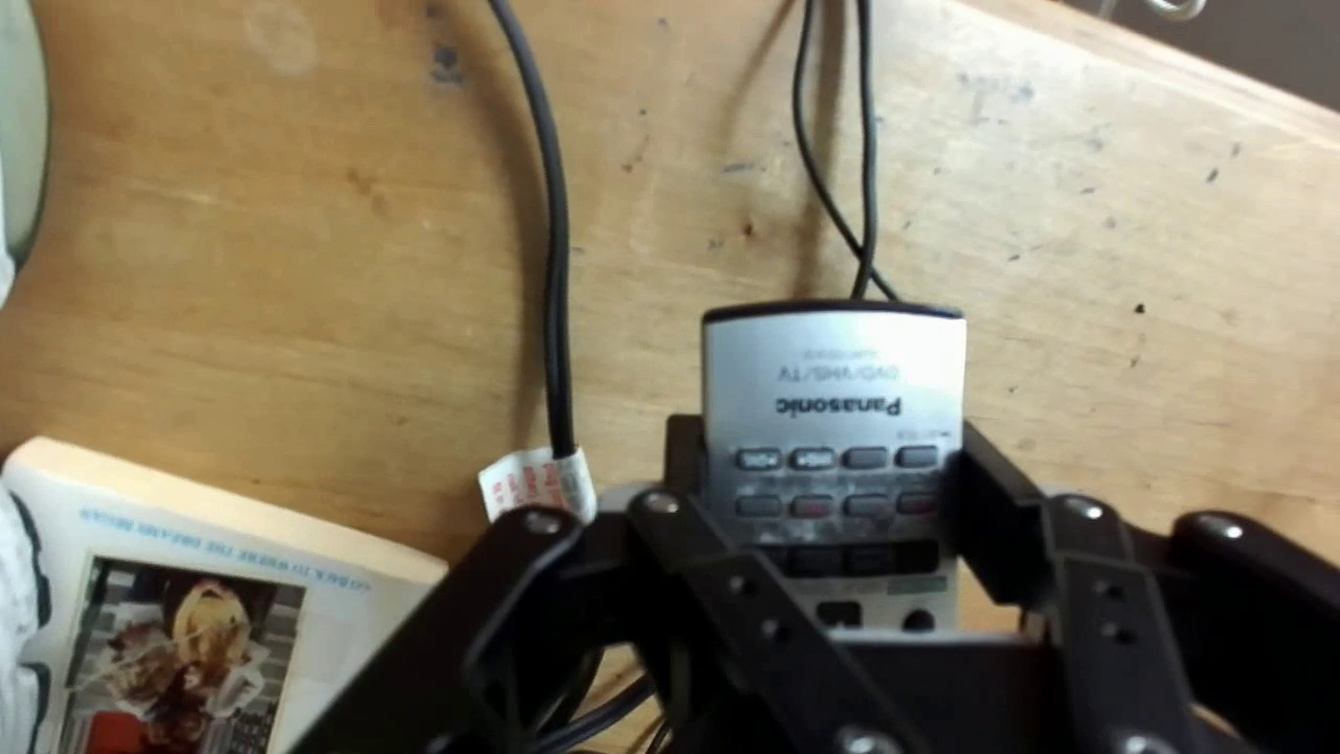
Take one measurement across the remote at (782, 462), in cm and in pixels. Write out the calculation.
Real size ~ 4.8 cm
Edges: (692, 459), (942, 468)
Size in pixels = sqrt((942 - 692)**2 + (468 - 459)**2) = 250 px
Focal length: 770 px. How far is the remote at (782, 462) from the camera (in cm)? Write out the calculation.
Depth = focal length * real size / size in pixels = 770 * 4.8 / 250 = 14.8 cm
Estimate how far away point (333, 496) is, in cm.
21.2
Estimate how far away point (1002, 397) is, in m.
0.269
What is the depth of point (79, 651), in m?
0.187
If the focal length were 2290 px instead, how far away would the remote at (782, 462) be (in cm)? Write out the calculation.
Depth = focal length * real size / size in pixels = 2290 * 4.8 / 250 = 44.0 cm
